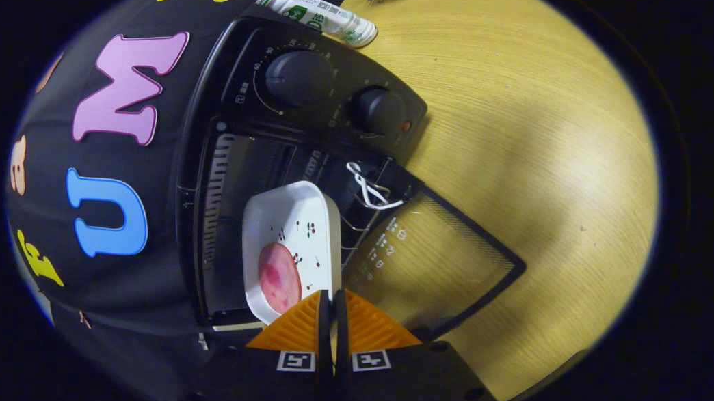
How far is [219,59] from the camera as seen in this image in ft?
0.225

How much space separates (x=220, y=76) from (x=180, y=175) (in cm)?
6.3

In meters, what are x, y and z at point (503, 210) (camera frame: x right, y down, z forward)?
(0.122, 0.009, 0.157)

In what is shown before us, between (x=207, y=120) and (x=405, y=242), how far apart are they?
0.207m

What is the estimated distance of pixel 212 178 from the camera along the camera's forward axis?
4.21 inches

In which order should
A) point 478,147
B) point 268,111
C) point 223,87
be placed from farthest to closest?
point 478,147
point 268,111
point 223,87

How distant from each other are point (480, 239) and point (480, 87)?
0.533 ft

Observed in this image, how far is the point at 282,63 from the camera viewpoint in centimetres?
8.4

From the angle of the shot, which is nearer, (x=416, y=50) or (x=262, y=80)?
(x=262, y=80)

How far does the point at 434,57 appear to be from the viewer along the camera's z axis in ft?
0.644

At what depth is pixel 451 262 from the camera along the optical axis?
18.5cm

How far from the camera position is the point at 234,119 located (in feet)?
0.307

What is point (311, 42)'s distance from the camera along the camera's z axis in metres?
0.090

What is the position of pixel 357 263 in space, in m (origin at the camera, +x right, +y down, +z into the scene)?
(0.001, 0.090, 0.270)

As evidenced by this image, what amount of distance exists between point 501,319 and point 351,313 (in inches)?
5.59

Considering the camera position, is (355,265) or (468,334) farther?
(355,265)

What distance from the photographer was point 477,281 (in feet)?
0.540

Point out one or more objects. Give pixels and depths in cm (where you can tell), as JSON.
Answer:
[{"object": "green-and-white wrapped packet", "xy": [316, 15]}, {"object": "wooden table", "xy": [542, 117]}, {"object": "white wire hook", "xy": [371, 192]}, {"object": "white rectangular dish", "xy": [296, 220]}, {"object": "black toaster oven", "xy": [316, 76], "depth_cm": 9.6}]
